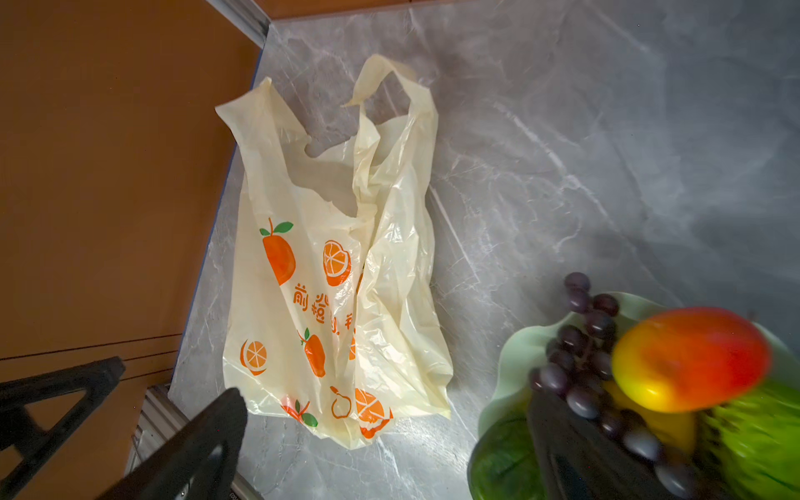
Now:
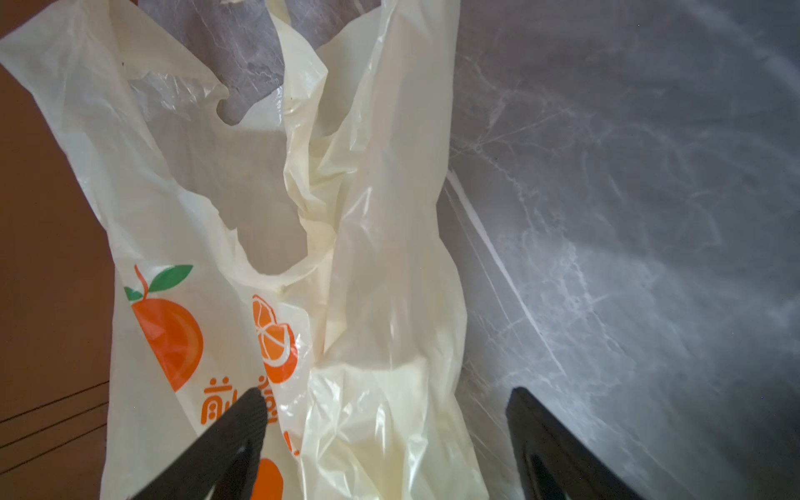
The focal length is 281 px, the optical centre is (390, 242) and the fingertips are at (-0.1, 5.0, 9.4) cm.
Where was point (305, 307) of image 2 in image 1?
[359, 241]
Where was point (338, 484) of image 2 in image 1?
[372, 309]
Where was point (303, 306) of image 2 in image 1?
[358, 240]
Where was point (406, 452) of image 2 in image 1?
[404, 304]
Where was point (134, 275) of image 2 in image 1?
[268, 222]
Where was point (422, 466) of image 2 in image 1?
[410, 310]
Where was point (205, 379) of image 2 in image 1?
[295, 282]
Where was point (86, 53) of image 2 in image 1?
[262, 116]
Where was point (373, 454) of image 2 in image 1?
[388, 302]
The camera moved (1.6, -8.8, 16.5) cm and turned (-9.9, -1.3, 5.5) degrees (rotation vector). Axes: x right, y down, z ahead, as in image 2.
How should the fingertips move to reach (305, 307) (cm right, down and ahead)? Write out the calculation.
Same point in image 1: (359, 241)
Lens distortion: small
Without the rotation = (359, 241) rotated by (9.9, 1.3, -5.5) degrees = (363, 195)
Parallax in y = 195 - 307 = -112 px
Pixels from centre = 195 - 242 = -47 px
Depth = (focal length × move down - pixels from centre × move ahead) / parallax = (281 × (-8.8) - (-47) × 16.5) / (-112) = (-2472.8 - (-775.5)) / (-112) = -1697.3 / (-112) = 15.2 cm
Right of the camera ≈ -4.6 cm
Down from the camera ≈ 3.3 cm
Offset = (right, down, depth) - fingertips = (-4.6, 3.3, 15.2) - (-0.1, 5.0, 9.4) = (-4.5, -1.7, 5.8) cm
Between the fingers? no
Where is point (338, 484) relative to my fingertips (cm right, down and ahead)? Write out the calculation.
Same point in image 1: (372, 309)
Lens distortion: small
Without the rotation = (372, 309) rotated by (9.9, 1.3, -5.5) degrees = (383, 260)
Parallax in y = 260 - 484 = -224 px
Pixels from centre = 260 - 242 = 18 px
Depth = (focal length × move down - pixels from centre × move ahead) / parallax = (281 × (-8.8) - 18 × 16.5) / (-224) = (-2472.8 - 297) / (-224) = -2769.8 / (-224) = 12.4 cm
Right of the camera ≈ -2.3 cm
Down from the camera ≈ 10.0 cm
Offset = (right, down, depth) - fingertips = (-2.3, 10.0, 12.4) - (-0.1, 5.0, 9.4) = (-2.2, 5.0, 3.0) cm
Between the fingers? no
